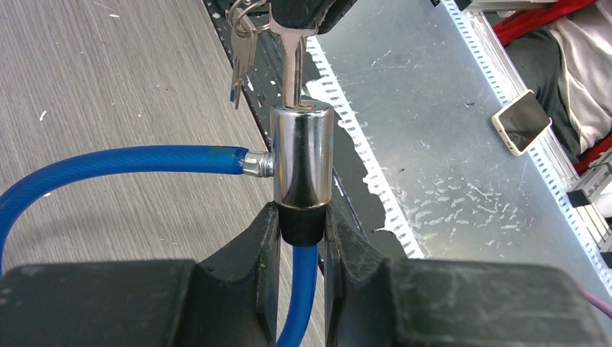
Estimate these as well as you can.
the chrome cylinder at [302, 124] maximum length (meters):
0.041
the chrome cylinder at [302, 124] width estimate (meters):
0.023
